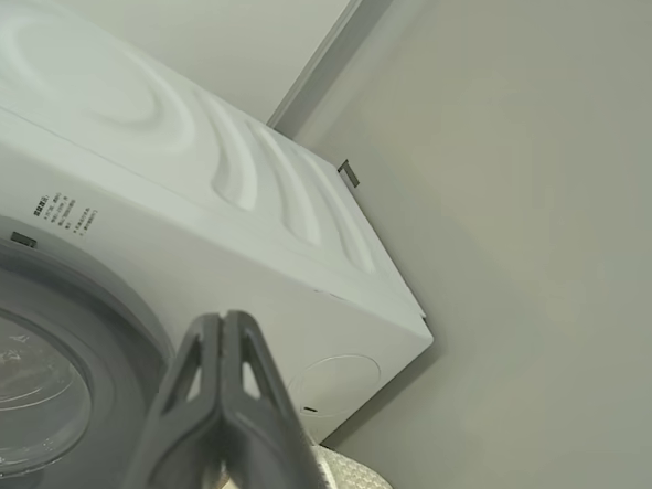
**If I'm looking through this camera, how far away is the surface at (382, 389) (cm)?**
71.1 cm

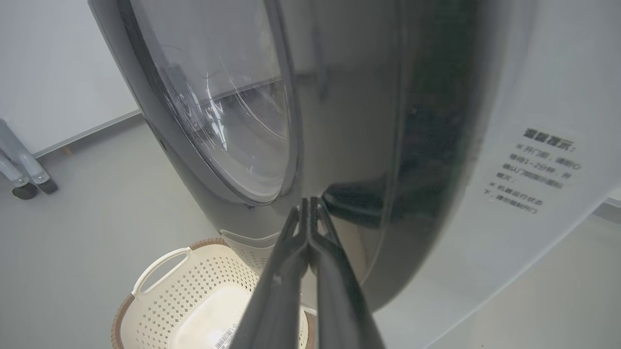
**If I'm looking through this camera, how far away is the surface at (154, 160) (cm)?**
90.2 cm

